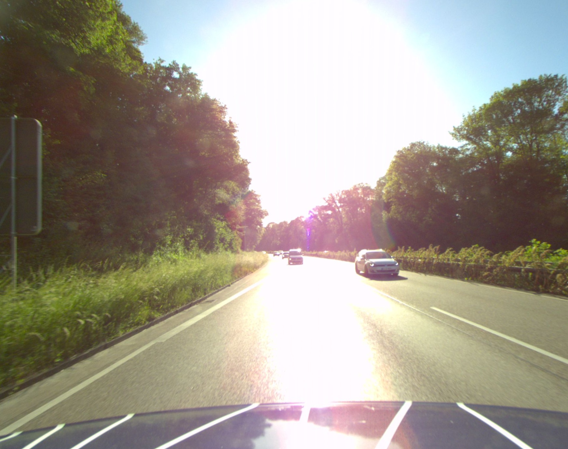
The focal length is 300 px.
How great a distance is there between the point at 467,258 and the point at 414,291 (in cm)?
472

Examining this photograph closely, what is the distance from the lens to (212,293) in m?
11.8

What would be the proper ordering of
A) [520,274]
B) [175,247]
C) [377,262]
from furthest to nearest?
[175,247] → [377,262] → [520,274]

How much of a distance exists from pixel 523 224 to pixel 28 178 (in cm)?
4722

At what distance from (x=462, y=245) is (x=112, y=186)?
1912 inches

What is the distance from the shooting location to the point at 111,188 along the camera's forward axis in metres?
15.4

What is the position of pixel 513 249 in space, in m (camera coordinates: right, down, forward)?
(30.48, 3.23, 36.60)

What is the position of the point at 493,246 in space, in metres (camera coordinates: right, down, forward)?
(30.17, 3.14, 39.99)

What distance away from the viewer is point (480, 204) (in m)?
43.1

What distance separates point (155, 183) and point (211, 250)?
8.71 meters

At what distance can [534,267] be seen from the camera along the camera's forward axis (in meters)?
9.22

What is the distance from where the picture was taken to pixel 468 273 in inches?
539

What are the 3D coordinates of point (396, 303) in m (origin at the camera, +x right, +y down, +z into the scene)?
(3.47, 2.42, 8.63)

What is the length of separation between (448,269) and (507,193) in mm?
37185

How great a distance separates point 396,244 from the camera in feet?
216

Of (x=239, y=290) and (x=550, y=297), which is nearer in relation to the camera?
(x=550, y=297)

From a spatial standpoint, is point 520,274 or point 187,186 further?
point 187,186

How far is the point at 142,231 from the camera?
51.1 feet

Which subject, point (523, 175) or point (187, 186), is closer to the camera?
point (187, 186)

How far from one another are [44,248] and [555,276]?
49.2 ft

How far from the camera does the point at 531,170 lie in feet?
133

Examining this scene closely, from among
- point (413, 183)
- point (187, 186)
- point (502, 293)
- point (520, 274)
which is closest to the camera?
point (502, 293)

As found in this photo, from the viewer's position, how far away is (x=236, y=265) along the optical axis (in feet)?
59.5
